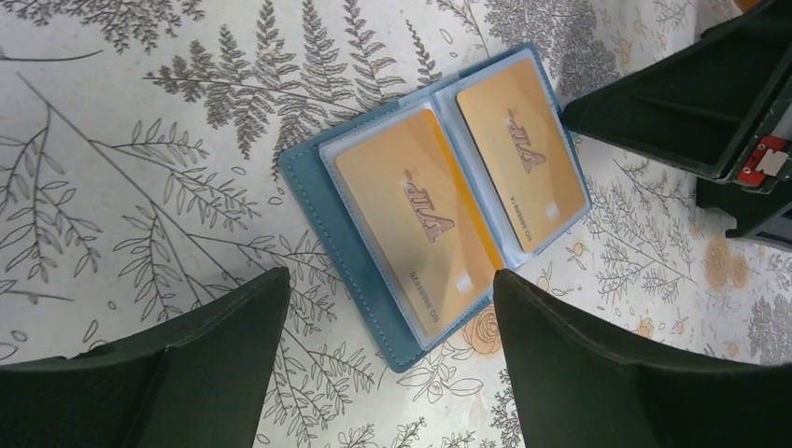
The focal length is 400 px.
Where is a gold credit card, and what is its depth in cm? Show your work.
Pixel: (504, 105)
Edges: (492, 74), (559, 227)
Size in the image = sqrt((559 - 492)^2 + (227 - 74)^2) = 167 px
Real size: about 8.6 cm
Distance from the camera = focal length * real size / size in the image = 400 * 8.6 / 167 = 20.6 cm
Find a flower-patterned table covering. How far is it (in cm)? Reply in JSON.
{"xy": [163, 92], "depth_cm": 13.4}
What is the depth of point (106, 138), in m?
0.126
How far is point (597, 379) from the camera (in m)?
0.074
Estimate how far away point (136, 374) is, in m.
0.063
